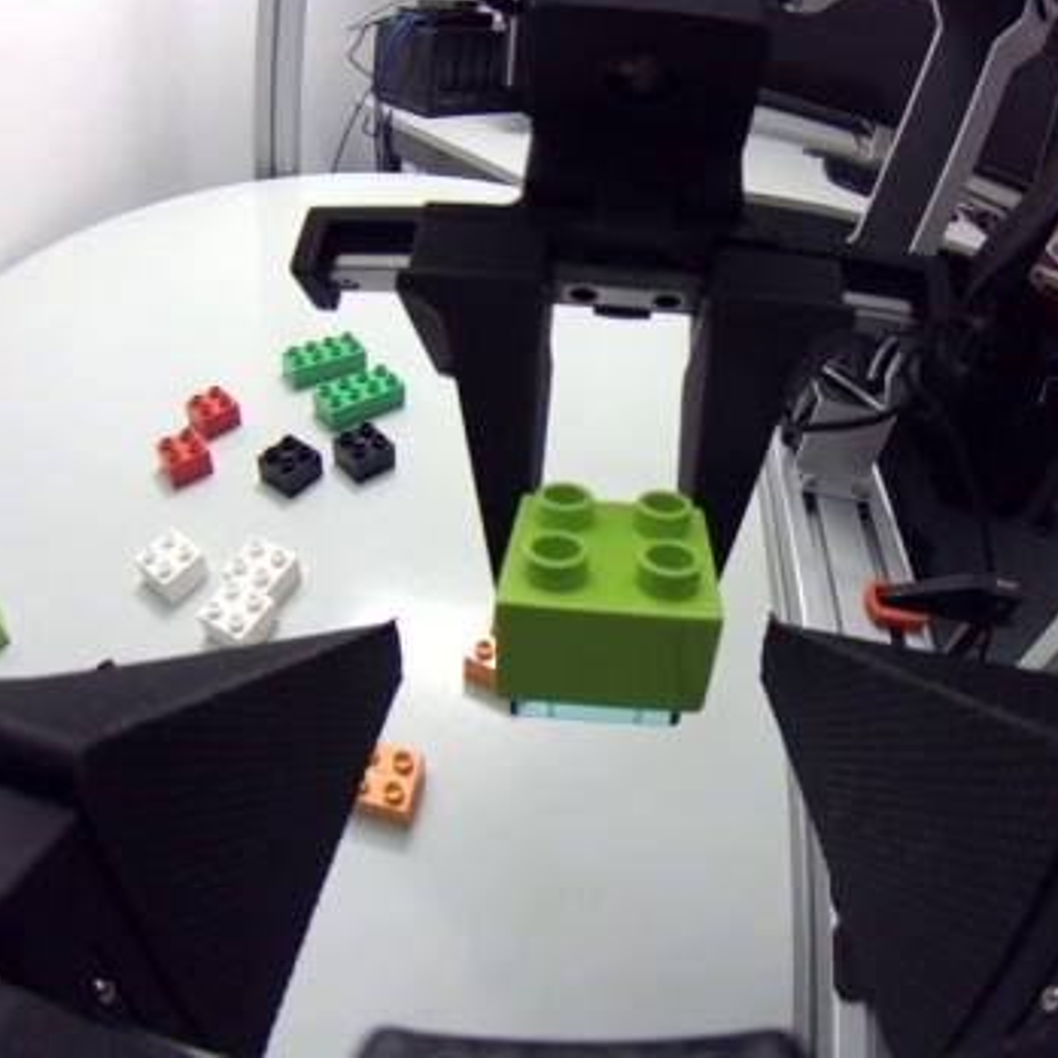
depth reading for the lime square brick @ (612, 603) - 4 in
